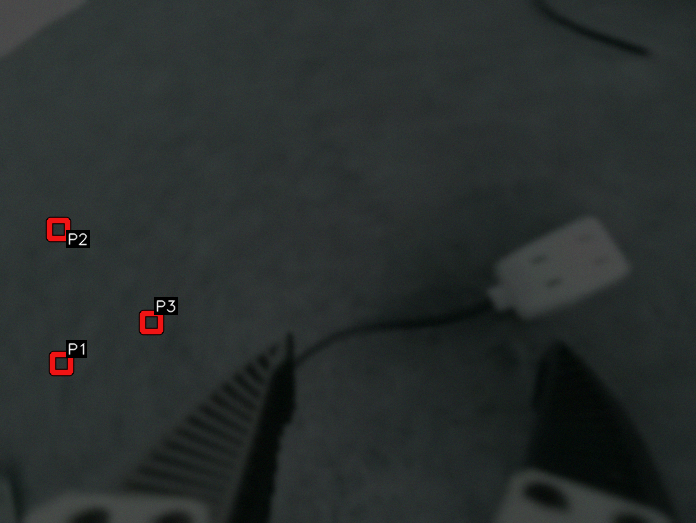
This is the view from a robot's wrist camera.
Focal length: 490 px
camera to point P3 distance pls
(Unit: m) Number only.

0.278

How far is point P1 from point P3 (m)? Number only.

0.060

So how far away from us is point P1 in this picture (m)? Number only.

0.284

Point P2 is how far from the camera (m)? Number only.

0.318

